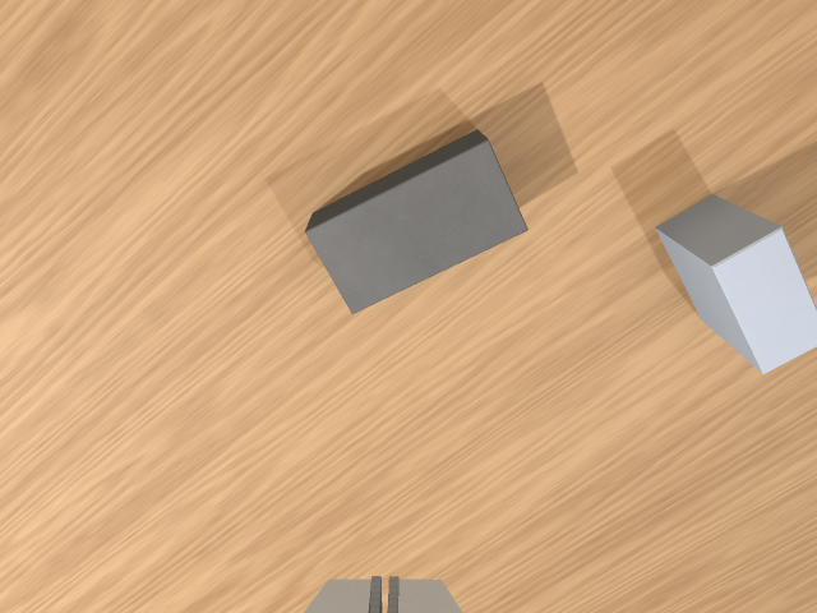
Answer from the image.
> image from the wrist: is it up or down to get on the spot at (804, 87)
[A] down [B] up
[B]
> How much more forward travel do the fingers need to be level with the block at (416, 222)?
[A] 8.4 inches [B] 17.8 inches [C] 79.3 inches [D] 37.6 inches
[A]
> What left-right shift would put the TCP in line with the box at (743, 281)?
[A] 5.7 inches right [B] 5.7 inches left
[A]
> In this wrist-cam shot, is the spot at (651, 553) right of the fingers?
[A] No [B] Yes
[B]
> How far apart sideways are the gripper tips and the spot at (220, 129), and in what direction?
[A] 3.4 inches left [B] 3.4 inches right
[A]
